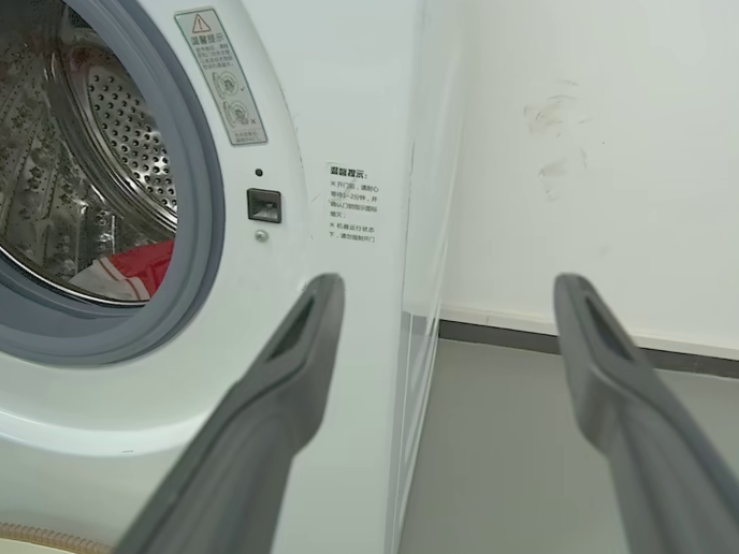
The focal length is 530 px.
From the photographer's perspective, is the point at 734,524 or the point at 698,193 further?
the point at 698,193

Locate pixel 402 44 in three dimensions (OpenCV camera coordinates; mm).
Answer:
(18, -126, 282)

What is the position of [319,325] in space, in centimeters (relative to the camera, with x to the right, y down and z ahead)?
(-0.9, 0.9, 9.9)

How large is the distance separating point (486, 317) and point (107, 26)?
2.740 ft

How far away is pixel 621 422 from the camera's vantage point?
0.078 meters

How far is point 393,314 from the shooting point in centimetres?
36.3

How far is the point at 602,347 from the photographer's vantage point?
87 millimetres

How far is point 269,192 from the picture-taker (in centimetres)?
36.2

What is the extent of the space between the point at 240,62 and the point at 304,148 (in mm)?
66

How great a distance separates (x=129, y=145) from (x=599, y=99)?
28.70 inches

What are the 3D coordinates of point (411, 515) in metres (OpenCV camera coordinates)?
(0.058, 0.320, 0.718)

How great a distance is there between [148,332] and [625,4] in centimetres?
79.4

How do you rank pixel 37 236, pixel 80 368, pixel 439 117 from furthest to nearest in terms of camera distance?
pixel 37 236 > pixel 80 368 > pixel 439 117

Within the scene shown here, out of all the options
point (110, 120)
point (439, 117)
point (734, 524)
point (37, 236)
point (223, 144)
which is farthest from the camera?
point (110, 120)

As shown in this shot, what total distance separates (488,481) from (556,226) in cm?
45.7

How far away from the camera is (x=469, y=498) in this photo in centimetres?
73.7

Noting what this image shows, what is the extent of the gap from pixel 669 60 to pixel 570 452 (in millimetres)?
642

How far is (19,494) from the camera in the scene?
55.6cm

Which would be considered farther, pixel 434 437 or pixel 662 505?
pixel 434 437

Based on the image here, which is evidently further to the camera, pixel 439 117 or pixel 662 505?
pixel 439 117

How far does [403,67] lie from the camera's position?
0.287 m

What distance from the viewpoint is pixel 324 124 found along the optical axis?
312 mm

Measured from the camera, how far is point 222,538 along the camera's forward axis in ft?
0.223
